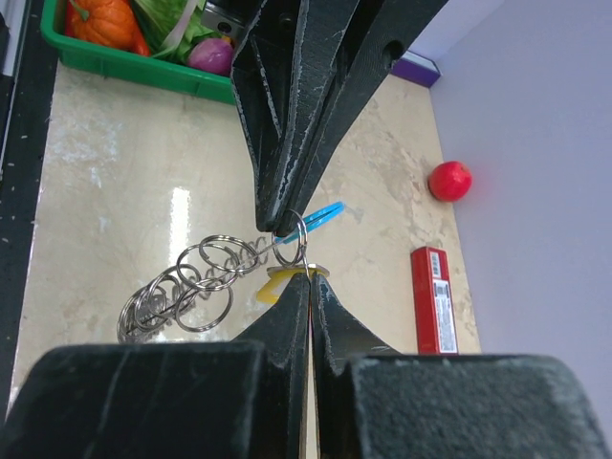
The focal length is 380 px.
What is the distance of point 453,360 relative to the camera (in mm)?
33

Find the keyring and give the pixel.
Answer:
[158, 304]

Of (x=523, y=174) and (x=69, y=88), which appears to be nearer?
(x=69, y=88)

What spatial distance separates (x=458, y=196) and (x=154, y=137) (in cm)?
54.8

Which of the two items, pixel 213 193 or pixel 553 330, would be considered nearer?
pixel 213 193

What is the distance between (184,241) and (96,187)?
12.4 centimetres

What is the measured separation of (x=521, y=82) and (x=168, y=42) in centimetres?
59.6

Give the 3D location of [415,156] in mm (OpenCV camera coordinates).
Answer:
(209, -162, 772)

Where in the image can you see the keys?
[277,285]

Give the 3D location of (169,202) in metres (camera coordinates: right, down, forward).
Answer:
(-0.192, -0.044, 0.502)

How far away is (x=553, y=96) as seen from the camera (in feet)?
2.04

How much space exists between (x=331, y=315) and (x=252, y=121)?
10.3 centimetres

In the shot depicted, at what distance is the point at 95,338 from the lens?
0.42 m

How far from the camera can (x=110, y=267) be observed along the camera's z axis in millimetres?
445

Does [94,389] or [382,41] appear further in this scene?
[382,41]

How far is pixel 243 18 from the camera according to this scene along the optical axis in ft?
0.54

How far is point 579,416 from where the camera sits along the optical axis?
30 mm

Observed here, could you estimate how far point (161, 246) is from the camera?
480 millimetres

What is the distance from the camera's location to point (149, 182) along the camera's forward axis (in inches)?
19.57
